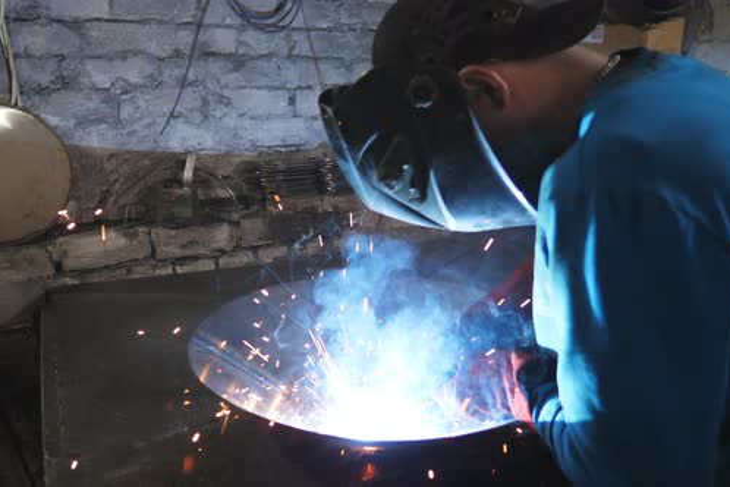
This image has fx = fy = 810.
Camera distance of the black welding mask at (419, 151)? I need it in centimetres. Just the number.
84.0
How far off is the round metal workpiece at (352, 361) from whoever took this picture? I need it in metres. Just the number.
1.187
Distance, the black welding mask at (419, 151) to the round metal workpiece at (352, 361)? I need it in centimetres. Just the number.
44.3
